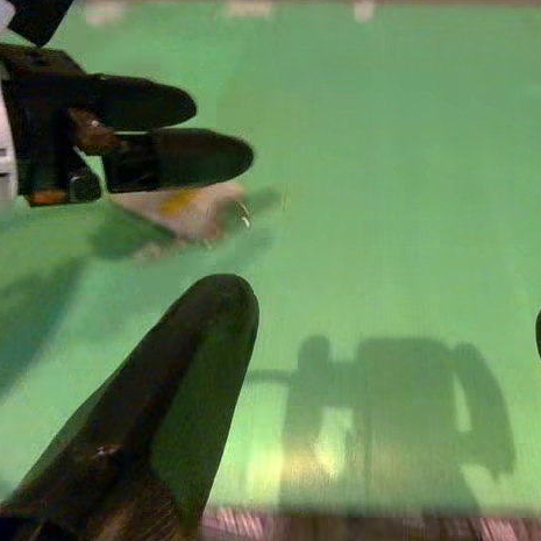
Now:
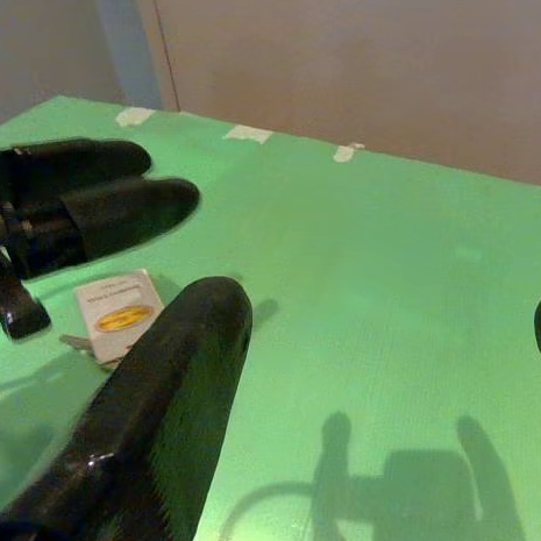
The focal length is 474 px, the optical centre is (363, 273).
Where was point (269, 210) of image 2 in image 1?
[316, 87]
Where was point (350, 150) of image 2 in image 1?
[369, 6]
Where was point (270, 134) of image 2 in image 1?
[272, 4]
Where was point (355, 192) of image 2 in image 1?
[398, 51]
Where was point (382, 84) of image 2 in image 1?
out of view
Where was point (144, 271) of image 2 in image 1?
hidden
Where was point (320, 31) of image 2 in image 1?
out of view
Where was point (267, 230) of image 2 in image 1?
[326, 110]
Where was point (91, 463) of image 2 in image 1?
on the gripper
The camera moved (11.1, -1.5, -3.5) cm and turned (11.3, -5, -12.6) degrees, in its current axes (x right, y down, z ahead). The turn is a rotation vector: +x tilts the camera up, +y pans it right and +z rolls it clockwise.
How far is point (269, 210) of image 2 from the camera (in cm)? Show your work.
Match in image 1: (316, 87)
Lens distortion: small
Without the rotation = (316, 87) rotated by (-11.3, 5, 12.6) degrees = (388, 187)
Shift in x = 388 - 269 = 119 px
Pixels from centre = 388 - 363 = 25 px
Depth = (focal length · move right - pixels from centre · move ahead) / shift = (474 · 11.1 - 25 · (-3.5)) / 119 = (5261.4 - (-87.5)) / 119 = 5348.9 / 119 = 44.9 cm
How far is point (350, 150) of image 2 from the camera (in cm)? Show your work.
Match in image 1: (369, 6)
Lens distortion: small
Without the rotation = (369, 6) rotated by (-11.3, 5, 12.6) degrees = (452, 127)
Shift in x = 452 - 350 = 102 px
Pixels from centre = 452 - 363 = 89 px
Depth = (focal length · move right - pixels from centre · move ahead) / shift = (474 · 11.1 - 89 · (-3.5)) / 102 = (5261.4 - (-311.5)) / 102 = 5572.9 / 102 = 54.6 cm
